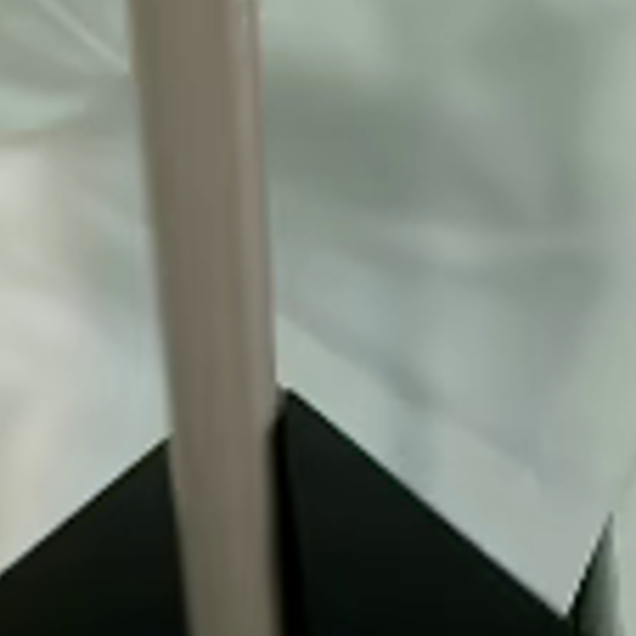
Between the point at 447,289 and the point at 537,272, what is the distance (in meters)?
0.021

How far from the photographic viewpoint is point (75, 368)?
25.3cm

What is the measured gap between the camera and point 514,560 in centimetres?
27.0

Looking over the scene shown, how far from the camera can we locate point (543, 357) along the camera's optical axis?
11.10 inches

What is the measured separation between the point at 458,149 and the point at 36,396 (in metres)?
0.104

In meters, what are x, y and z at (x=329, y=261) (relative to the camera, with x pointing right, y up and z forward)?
(0.002, 0.011, 0.274)

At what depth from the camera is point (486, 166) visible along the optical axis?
28.9 cm

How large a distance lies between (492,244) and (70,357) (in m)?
0.092

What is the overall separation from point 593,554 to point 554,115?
93 millimetres

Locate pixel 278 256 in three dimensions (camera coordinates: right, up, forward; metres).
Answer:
(-0.008, 0.012, 0.271)

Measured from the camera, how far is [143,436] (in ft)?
0.832

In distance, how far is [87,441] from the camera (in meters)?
0.250

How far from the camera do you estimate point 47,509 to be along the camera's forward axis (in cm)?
24.5

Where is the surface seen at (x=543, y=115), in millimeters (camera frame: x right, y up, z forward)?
(49, 44, 296)

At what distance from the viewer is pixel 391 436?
0.268m

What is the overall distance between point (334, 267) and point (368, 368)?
2.2 cm

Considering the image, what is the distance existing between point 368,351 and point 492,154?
5.3 centimetres

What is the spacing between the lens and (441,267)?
280 millimetres
